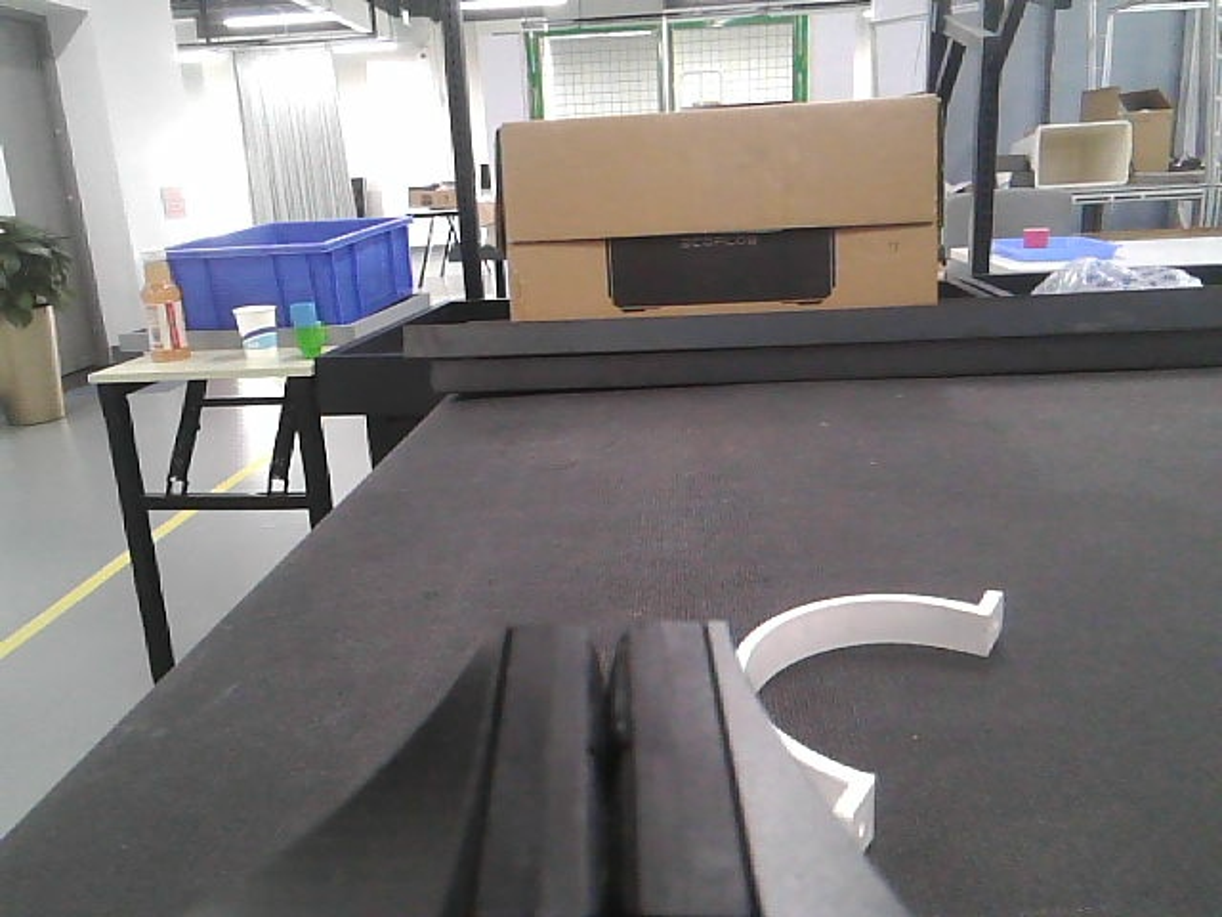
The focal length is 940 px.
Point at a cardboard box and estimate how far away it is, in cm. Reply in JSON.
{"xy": [760, 209], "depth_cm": 99.1}
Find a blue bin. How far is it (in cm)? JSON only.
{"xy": [350, 266], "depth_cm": 167.3}
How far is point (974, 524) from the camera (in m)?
0.619
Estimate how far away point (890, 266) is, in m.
0.993
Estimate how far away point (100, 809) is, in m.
0.395
